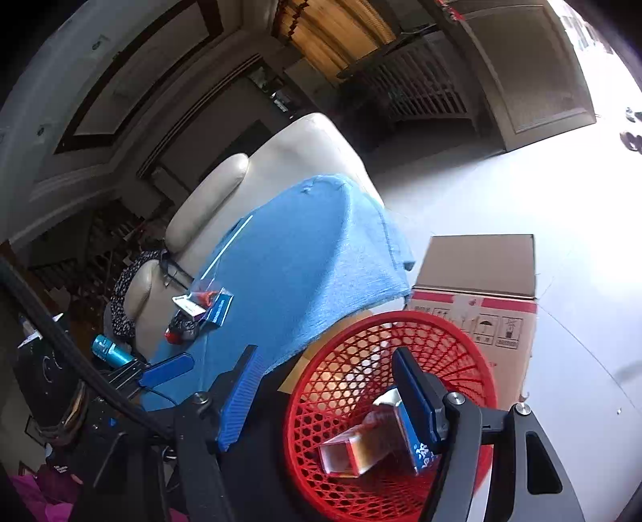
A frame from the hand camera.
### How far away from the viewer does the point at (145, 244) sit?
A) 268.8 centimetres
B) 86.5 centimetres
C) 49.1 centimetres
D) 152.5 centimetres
A

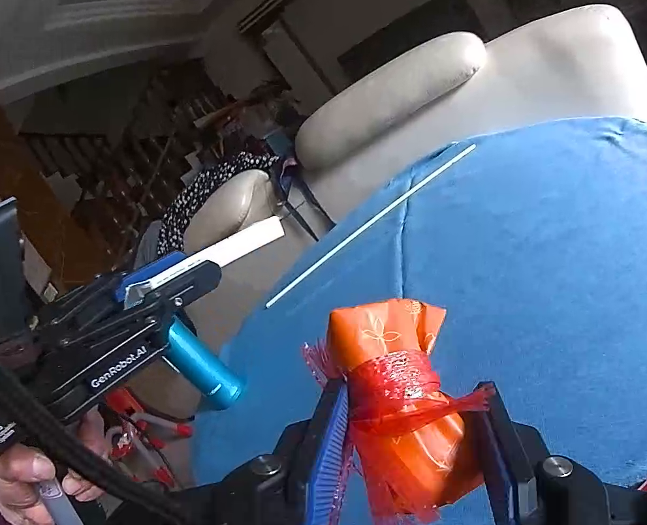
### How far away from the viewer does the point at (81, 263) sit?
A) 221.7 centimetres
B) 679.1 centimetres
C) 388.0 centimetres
A

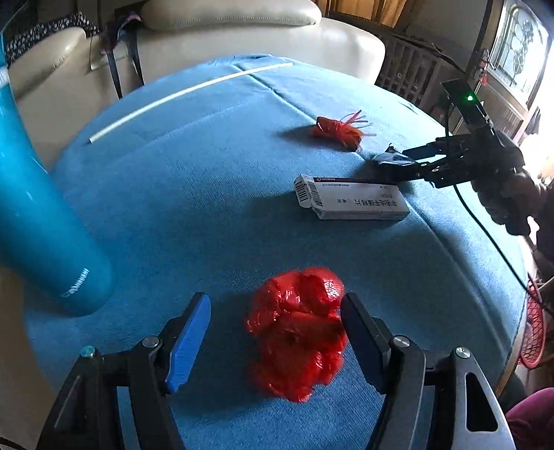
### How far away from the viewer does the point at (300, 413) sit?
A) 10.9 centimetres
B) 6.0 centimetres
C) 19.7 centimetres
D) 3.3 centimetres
A

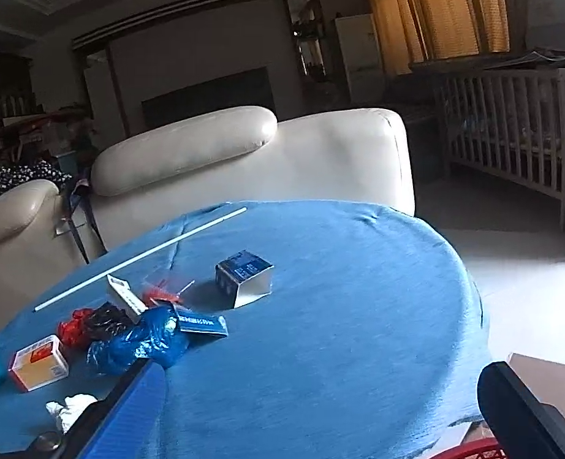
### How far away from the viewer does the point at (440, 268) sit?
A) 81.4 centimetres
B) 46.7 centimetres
B

